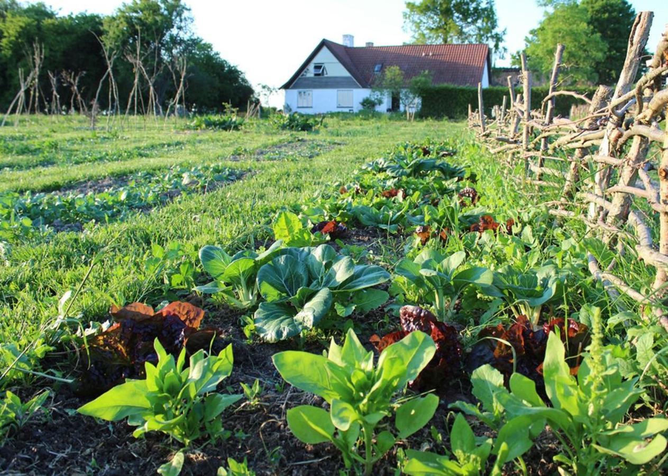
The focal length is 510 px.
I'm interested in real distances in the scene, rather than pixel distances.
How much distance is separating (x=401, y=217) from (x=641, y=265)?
6.16ft

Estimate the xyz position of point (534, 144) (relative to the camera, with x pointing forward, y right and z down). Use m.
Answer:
(4.48, 1.76, -0.82)

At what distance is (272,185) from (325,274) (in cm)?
414

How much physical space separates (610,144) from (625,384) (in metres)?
1.75

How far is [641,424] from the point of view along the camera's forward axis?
4.08ft

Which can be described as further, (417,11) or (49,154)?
(417,11)

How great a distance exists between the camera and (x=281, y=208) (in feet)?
14.9

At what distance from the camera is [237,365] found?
2025mm

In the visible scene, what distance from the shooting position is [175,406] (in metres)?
1.53

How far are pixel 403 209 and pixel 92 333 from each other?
8.06 ft

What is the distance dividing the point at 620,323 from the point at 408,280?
871 millimetres

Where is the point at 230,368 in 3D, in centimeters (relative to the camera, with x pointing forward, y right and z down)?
(162, -33, 41)

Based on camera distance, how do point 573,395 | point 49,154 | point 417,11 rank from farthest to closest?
1. point 417,11
2. point 49,154
3. point 573,395

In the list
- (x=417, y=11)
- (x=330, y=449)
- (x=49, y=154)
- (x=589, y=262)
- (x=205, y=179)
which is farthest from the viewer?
(x=417, y=11)

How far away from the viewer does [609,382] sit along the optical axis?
1.38 metres

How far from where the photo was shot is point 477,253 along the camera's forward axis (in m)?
2.99

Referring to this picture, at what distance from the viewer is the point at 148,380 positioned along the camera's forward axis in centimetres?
152

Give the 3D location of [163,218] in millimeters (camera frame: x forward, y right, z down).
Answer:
(4312, -1443, -168)

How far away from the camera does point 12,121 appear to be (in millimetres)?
20188

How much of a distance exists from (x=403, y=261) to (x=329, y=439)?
1.02m

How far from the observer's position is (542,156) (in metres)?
3.81

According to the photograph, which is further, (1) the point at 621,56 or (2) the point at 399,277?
(1) the point at 621,56

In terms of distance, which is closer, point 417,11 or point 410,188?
point 410,188
